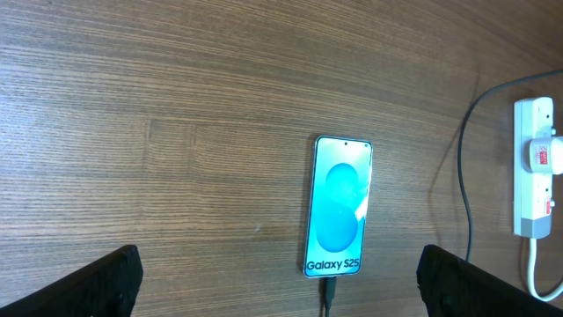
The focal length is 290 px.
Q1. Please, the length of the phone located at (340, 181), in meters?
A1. close to 0.146 meters

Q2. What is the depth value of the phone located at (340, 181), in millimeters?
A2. I'd estimate 301 millimeters.

